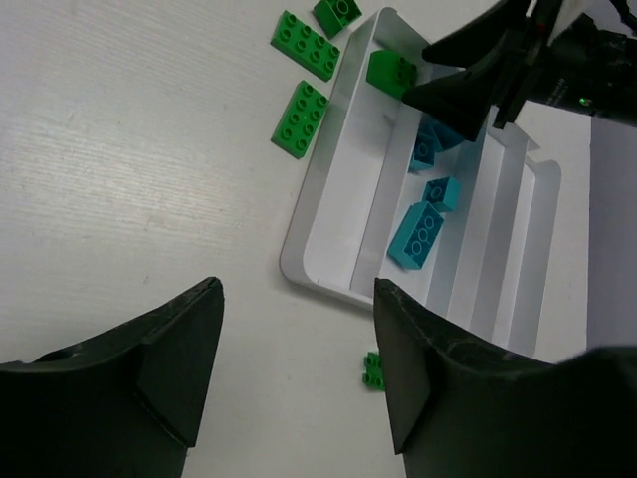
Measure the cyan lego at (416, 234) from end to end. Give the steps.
Actual size ≈ 7.1 cm
Edges: (401, 266), (431, 205)
Size in pixels = √((431 - 401)² + (266 - 205)²) = 68 px
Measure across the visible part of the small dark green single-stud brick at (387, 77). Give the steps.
Actual size ≈ 3.7 cm
Edges: (381, 90), (400, 56)
Size in pixels = √((400 - 381)² + (90 - 56)²) = 39 px
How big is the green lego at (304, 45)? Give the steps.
Actual size ≈ 6.4 cm
Edges: (276, 25), (336, 67)
Size in pixels = √((336 - 276)² + (67 - 25)²) = 73 px
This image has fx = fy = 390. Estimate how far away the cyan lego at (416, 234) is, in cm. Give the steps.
Depth = focal length × actual size / size in pixels = 390 × 7.1 / 68 = 40.7 cm
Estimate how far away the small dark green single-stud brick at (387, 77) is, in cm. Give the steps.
Depth = focal length × actual size / size in pixels = 390 × 3.7 / 39 = 37.0 cm
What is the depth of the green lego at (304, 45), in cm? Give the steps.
Depth = focal length × actual size / size in pixels = 390 × 6.4 / 73 = 34.2 cm
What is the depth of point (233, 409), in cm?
31.0
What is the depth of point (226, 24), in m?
0.322
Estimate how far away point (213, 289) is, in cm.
13.7
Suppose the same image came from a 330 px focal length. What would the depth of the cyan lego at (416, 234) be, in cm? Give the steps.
Depth = focal length × actual size / size in pixels = 330 × 7.1 / 68 = 34.5 cm
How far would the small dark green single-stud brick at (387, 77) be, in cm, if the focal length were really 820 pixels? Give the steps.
Depth = focal length × actual size / size in pixels = 820 × 3.7 / 39 = 77.8 cm
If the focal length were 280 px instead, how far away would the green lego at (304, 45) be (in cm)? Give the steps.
Depth = focal length × actual size / size in pixels = 280 × 6.4 / 73 = 24.5 cm
